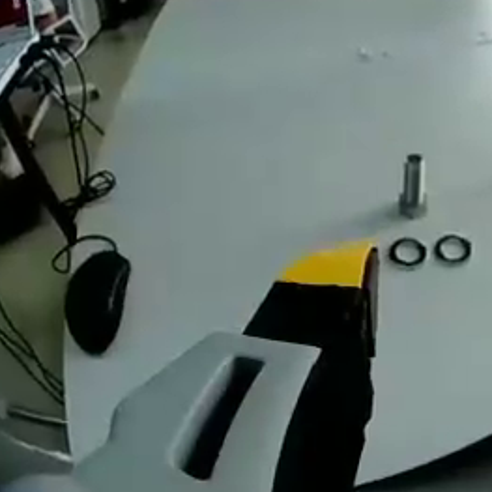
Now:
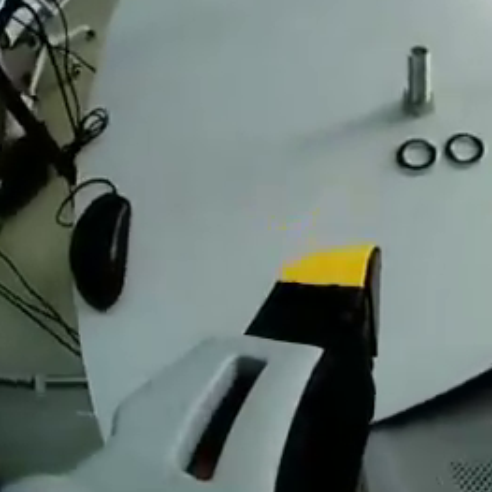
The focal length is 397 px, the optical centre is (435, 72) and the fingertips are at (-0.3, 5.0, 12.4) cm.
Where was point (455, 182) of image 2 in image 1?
[443, 279]
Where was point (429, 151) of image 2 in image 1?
[419, 249]
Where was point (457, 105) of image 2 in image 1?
[448, 209]
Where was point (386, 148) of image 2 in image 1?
[379, 245]
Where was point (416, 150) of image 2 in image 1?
[407, 248]
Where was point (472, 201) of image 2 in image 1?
[459, 297]
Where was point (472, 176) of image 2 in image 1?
[459, 274]
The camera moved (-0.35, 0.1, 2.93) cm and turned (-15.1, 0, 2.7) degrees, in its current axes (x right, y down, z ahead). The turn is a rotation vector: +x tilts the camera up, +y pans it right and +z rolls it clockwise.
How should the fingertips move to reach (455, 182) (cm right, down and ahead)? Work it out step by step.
In image 1: (443, 279)
Lens distortion: too large to triangulate
Depth by eye ≈ 31.7 cm
Right of the camera ≈ 1.6 cm
Down from the camera ≈ 9.0 cm
Offset = (right, down, depth) - fingertips = (1.6, 9.0, 31.7) - (-0.3, 5.0, 12.4) = (1.9, 4.0, 19.3) cm
Would closing now pinch that exact spot? no
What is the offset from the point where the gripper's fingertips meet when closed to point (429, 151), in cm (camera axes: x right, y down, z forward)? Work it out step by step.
In image 1: (419, 249)
Lens distortion: too large to triangulate
Depth by eye ≈ 33.9 cm
Right of the camera = (x - centre x) × depth / focal length = (429 - 435) × 33.9 / 397 = -0.5 cm
Down from the camera = (y - centre y) × depth / focal length = (151 - 72) × 33.9 / 397 = 6.7 cm
Offset = (right, down, depth) - fingertips = (-0.5, 6.7, 33.9) - (-0.3, 5.0, 12.4) = (-0.2, 1.7, 21.5) cm
Would closing now pinch that exact spot? no
